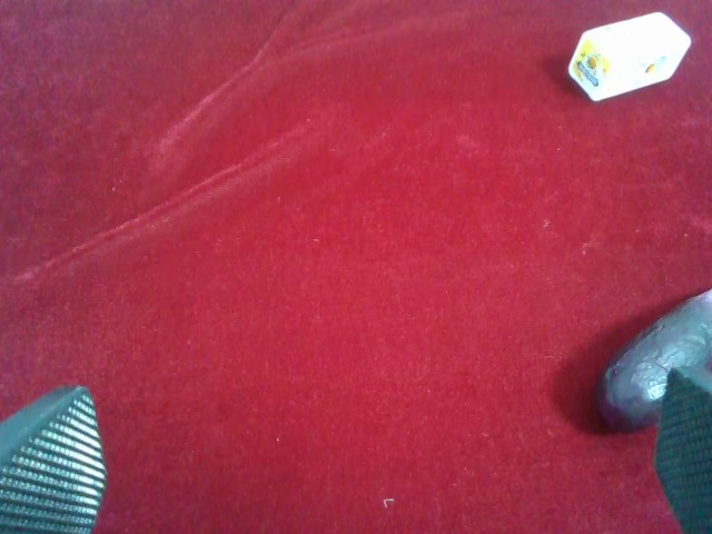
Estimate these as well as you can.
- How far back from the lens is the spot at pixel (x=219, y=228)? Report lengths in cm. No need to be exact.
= 44
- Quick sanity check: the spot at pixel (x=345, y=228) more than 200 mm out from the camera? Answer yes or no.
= Yes
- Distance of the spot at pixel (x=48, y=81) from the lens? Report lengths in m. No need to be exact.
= 0.51
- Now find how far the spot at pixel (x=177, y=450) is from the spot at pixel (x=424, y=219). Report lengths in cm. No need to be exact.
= 22
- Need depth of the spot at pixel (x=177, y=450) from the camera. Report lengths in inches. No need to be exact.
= 14
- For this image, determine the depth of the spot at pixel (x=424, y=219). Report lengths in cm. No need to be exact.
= 47
